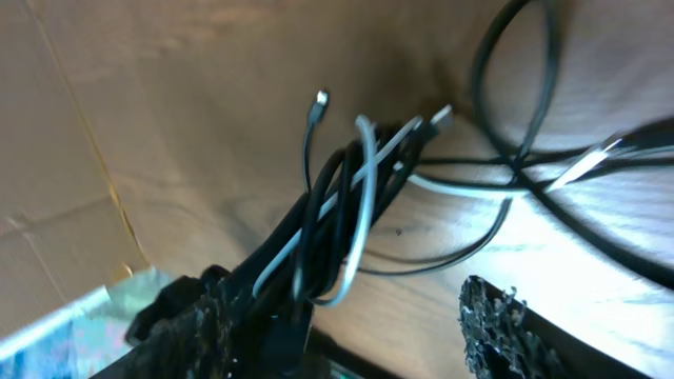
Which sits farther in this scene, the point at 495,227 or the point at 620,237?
the point at 495,227

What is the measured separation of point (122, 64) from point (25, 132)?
1.162 ft

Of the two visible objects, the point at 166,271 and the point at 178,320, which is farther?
the point at 166,271

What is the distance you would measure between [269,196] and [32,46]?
2.176 ft

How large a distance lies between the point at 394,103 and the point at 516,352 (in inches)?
8.08

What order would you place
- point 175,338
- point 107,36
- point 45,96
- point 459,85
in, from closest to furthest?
point 175,338 < point 459,85 < point 107,36 < point 45,96

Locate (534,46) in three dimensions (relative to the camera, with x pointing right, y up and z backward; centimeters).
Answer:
(10.7, 7.5, -18.0)

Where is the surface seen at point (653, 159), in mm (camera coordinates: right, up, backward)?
(158, 14, -167)

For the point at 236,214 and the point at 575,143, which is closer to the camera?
the point at 575,143

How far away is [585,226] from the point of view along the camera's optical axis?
0.20 m

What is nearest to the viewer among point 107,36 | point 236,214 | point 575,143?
point 575,143

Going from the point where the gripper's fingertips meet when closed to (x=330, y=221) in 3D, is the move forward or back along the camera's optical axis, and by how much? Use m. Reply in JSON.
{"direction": "forward", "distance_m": 0.068}

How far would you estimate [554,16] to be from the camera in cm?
17.0

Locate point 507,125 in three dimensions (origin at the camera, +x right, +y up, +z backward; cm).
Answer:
(10.4, 3.7, -20.4)

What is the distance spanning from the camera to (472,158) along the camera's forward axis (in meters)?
0.23

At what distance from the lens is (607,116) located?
17.2 centimetres

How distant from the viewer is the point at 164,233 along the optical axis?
699 millimetres

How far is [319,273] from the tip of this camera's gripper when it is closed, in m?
0.06

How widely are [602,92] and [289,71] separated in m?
0.22

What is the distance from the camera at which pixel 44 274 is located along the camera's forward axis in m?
0.74

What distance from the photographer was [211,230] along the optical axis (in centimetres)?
54.2

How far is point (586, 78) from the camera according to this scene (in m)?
0.17

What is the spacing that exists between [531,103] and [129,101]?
1.895ft

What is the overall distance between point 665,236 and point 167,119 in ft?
1.73

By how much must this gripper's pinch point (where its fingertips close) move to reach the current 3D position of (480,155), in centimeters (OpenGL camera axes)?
(9.6, 5.6, -12.7)

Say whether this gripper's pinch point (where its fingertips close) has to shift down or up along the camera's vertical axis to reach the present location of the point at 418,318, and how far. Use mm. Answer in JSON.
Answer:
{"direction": "down", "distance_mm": 87}

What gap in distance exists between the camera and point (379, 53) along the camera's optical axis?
0.24 m
